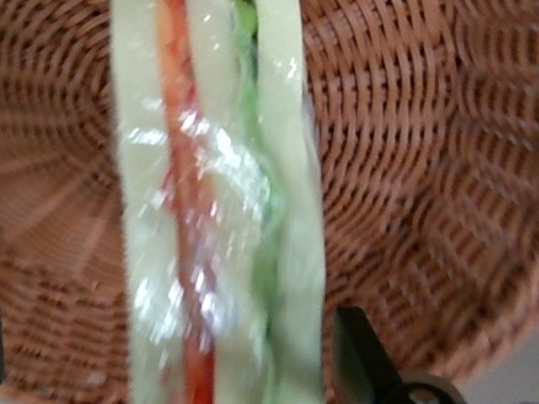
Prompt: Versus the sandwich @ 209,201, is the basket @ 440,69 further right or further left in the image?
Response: right

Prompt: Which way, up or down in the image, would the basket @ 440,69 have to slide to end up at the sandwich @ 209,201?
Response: down

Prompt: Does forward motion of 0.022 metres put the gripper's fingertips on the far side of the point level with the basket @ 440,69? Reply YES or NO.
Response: NO

